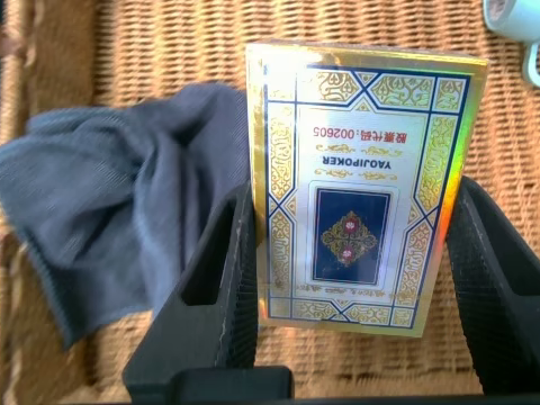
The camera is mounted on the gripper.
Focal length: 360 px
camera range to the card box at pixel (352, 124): 3.7 inches.
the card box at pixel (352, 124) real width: 2.3 inches.
